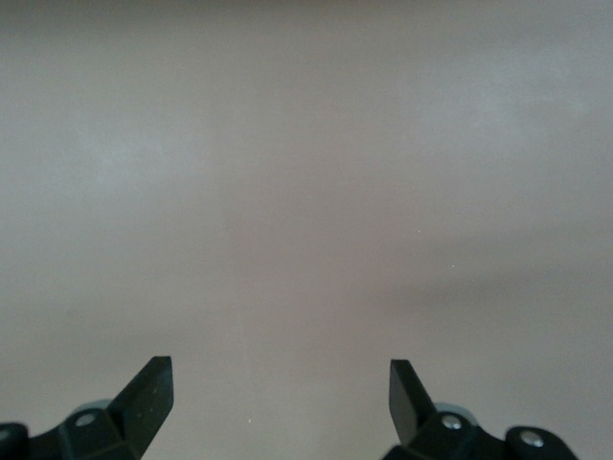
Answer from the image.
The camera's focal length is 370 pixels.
Tell me how far into the scene the point at x=64, y=137 sits, measured from the camera. Use cm. Return JSON.
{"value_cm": 56.6}

Tell me how far into the scene the point at x=196, y=226 sits, measured from the camera. Use cm. Return JSON.
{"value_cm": 58.5}

Tell me how far into the scene the point at x=102, y=439 sits, measured from the camera. Use cm. Return JSON.
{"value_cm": 9.8}

Tell me how far into the scene the point at x=514, y=262 sits, measured from the camera. Use cm. Return JSON.
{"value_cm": 59.9}

Tell me how far into the scene the point at x=531, y=346 sits, measured from the camera. Use cm. Return JSON.
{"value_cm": 61.6}

Tell me how far into the scene the point at x=485, y=112 sits, measured from the camera. Use cm. Return JSON.
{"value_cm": 56.9}

please estimate depth for the point at x=218, y=365
Use cm. Return JSON.
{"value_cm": 61.4}

Tell me the distance between the point at x=102, y=439 and the point at x=531, y=346. Use cm. Return JSON.
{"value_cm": 68.6}

